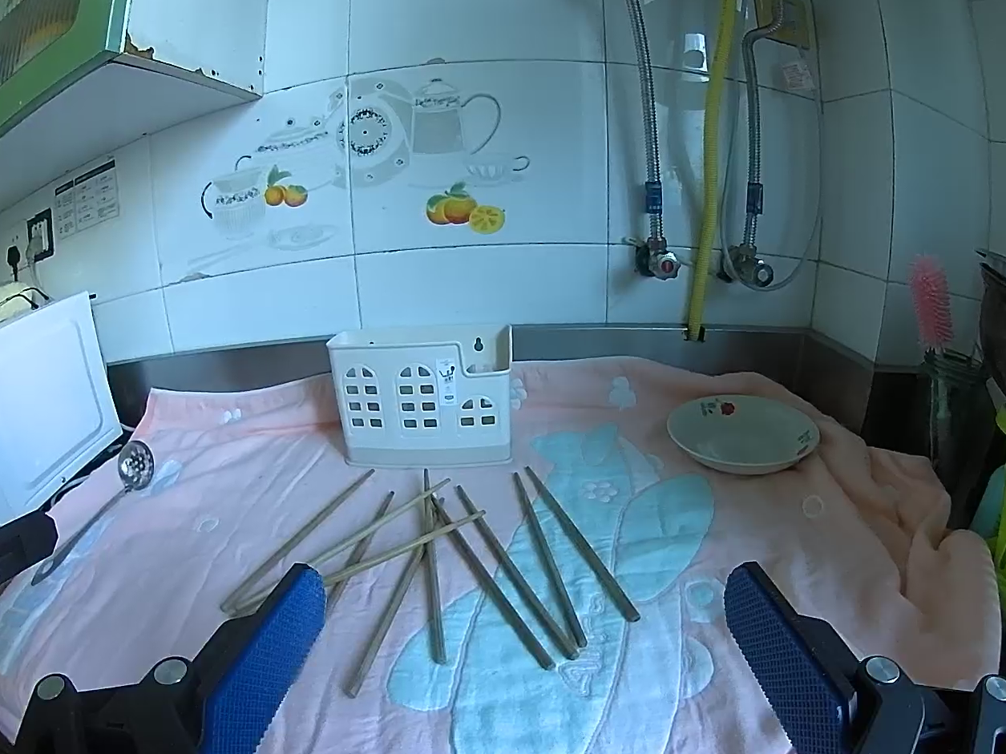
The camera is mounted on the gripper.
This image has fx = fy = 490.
Please work out how wide the white utensil holder is. (Unit: inches)
7.4 inches
I'd like to know the distance between the white utensil holder at pixel [422, 396] and the metal spoon at pixel [136, 465]. (Unit: inches)
15.5 inches
